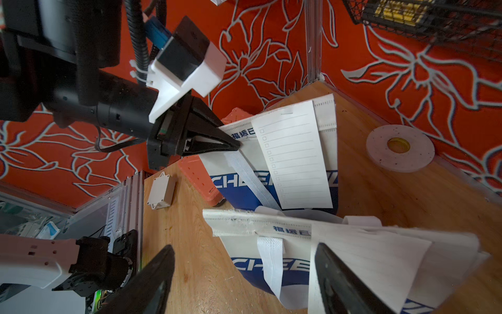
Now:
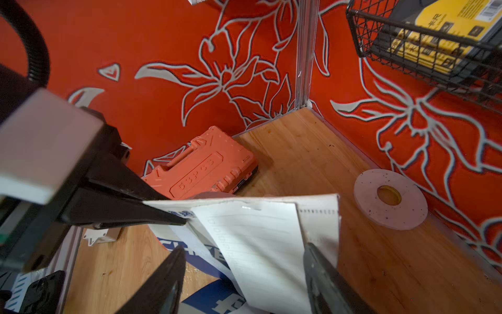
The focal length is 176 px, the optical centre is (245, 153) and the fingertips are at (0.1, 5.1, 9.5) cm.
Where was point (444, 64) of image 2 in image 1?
[413, 19]
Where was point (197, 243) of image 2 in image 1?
[245, 166]
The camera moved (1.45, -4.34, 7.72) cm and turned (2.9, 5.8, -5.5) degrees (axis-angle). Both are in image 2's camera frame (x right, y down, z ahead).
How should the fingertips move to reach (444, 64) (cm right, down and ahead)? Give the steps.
Match in image 1: (413, 19)
Lens distortion: small
Corrected for the turn = (413, 19) rotated by (-2.9, -5.8, 5.5) degrees = (387, 57)
Parallax in x = 387 - 444 = -57 px
Pixels from centre = 387 - 245 = 142 px
Depth = (focal length · move right - pixels from centre · move ahead) / parallax = (176 · 1.45 - 142 · 7.72) / (-57) = (255.2 - 1096.24) / (-57) = -841.04 / (-57) = 14.8 cm
Right of the camera ≈ 16.8 cm
Down from the camera ≈ -6.9 cm
Offset = (right, down, depth) - fingertips = (16.8, -6.9, 14.8) - (0.1, 5.1, 9.5) = (16.7, -12.0, 5.3) cm
Between the fingers? no
